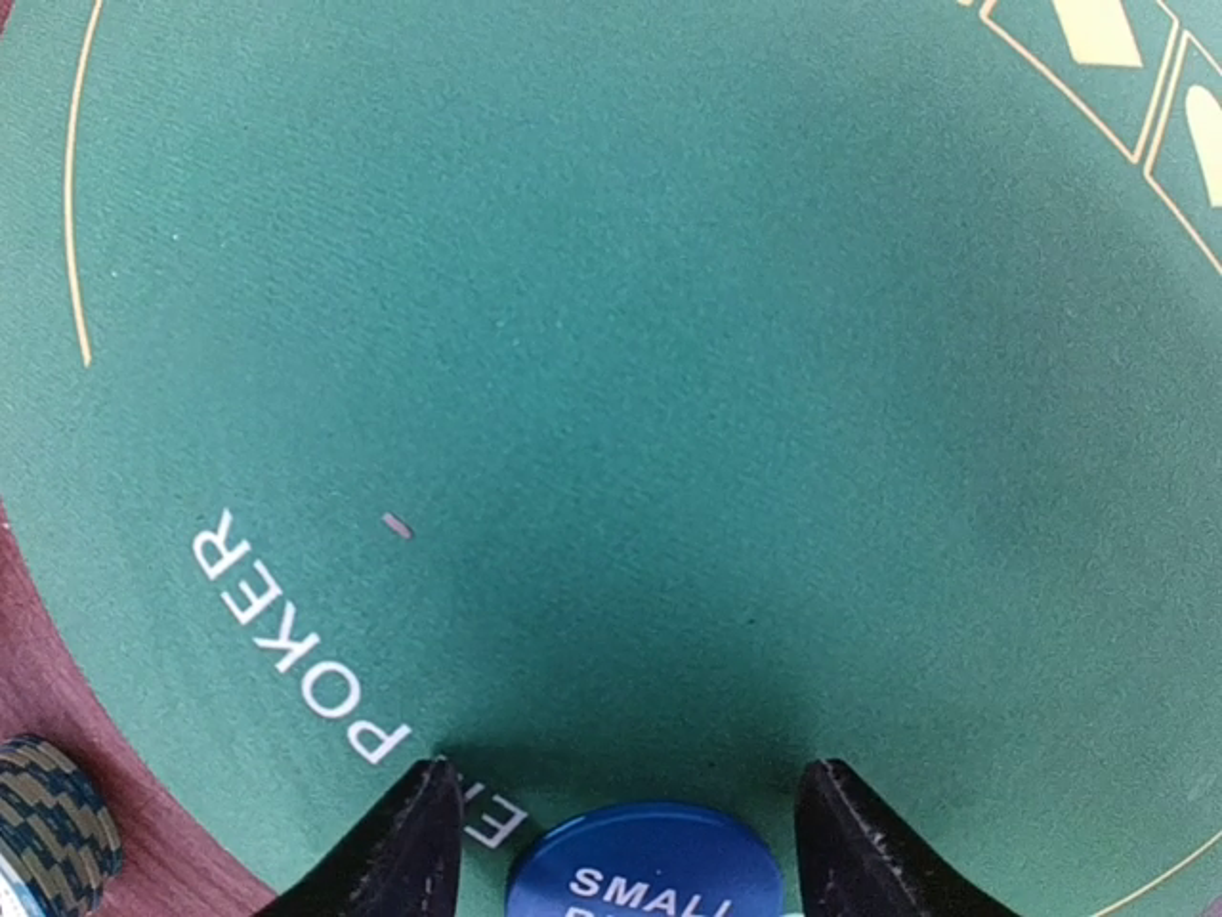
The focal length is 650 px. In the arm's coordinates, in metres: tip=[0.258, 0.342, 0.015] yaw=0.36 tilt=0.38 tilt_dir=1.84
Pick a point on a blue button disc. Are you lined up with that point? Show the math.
Blue button disc: pixel (646, 858)
Spot straight below the gripper: (630, 798)
Error right in the picture ≈ 0.002 m
Error up in the picture ≈ -0.011 m
Picture right, in the arm's axes = (cos(yaw), sin(yaw)) = (cos(0.36), sin(0.36)) = (0.936, 0.352)
Picture up, in the arm's axes = (-sin(yaw), cos(yaw)) = (-0.352, 0.936)
Move = error right × picture right + error up × picture up = 0.002 × (0.936, 0.352) + (-0.011) × (-0.352, 0.936) = (0.006, -0.010) m
Goal = tip + move = (0.258, 0.342) + (0.006, -0.010) = (0.264, 0.332) m
Distance to move = √(0.006² + (-0.010)²) = 0.012 m
Lined up (within 0.02 m)? 0.012 < 0.02, so yes
